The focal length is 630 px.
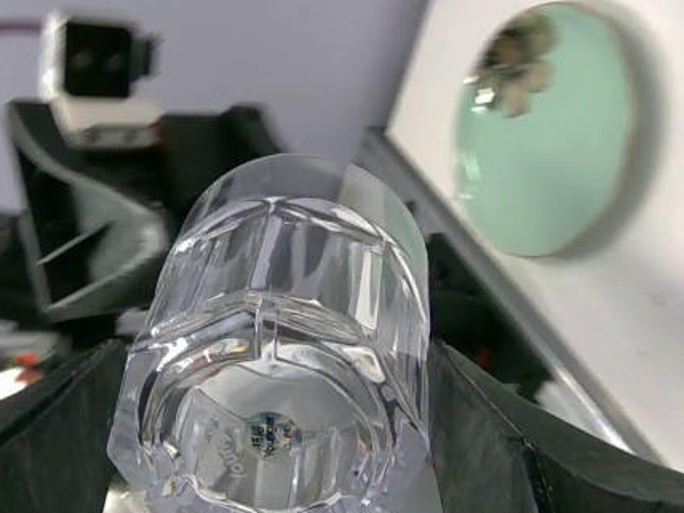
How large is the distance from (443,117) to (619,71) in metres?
0.228

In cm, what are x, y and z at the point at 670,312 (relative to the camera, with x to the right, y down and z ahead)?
(21.9, 3.8, 43.2)

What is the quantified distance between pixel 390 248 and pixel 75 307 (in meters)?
0.148

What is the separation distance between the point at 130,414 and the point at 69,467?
20 mm

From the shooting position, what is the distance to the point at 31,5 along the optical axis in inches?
22.25

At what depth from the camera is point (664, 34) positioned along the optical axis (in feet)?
1.420

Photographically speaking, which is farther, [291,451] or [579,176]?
[579,176]

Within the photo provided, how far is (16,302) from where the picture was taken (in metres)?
0.335

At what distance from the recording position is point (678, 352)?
1.399 feet

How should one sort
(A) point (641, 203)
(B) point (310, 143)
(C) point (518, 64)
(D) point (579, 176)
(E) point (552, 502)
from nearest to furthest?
(E) point (552, 502), (A) point (641, 203), (D) point (579, 176), (C) point (518, 64), (B) point (310, 143)

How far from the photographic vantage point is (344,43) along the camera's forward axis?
712mm

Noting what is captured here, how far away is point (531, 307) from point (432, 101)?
0.253m

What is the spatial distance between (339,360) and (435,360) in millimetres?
28

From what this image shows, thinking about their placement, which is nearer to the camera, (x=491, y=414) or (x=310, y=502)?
(x=491, y=414)

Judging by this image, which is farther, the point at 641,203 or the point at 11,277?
the point at 641,203

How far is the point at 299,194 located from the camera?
166 millimetres

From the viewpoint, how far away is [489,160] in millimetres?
579

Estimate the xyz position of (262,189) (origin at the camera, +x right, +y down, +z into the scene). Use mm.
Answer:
(-22, -18, 171)

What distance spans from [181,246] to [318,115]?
24.42 inches

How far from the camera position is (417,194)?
2.262 feet

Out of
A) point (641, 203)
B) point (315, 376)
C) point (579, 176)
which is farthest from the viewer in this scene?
point (579, 176)

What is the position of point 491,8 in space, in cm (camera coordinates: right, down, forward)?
(13.5, -22.6, 58.9)

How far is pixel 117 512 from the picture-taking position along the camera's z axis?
54.67 inches
